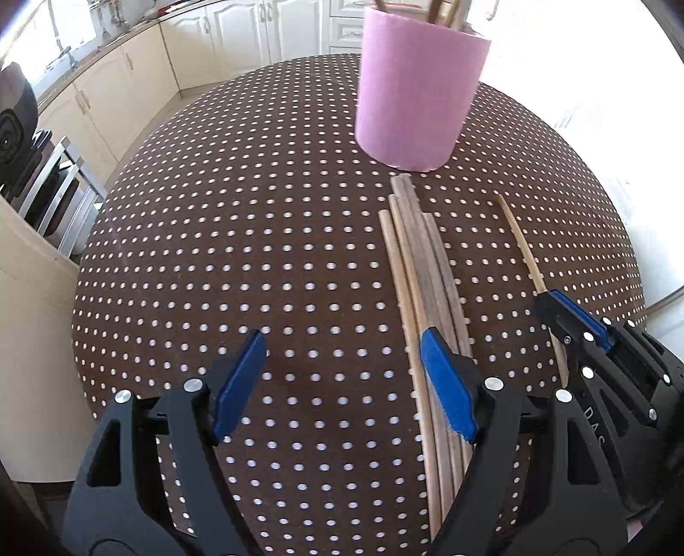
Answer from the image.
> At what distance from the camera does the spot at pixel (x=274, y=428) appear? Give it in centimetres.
Looks like 11.4 cm.
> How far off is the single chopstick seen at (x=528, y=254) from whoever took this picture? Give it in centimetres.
15.2 cm or so.
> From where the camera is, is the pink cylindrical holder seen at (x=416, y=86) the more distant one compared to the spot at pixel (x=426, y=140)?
No.
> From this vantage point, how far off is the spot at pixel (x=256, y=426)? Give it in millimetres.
Around 114 mm.
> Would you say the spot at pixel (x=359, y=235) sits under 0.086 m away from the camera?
No.
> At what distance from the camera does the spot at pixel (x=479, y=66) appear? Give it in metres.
Roughly 0.105 m.
